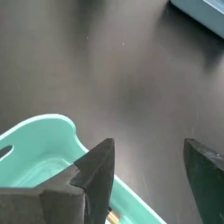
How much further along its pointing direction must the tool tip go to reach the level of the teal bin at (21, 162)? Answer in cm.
7.9 cm.
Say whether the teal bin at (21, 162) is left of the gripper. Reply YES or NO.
YES.
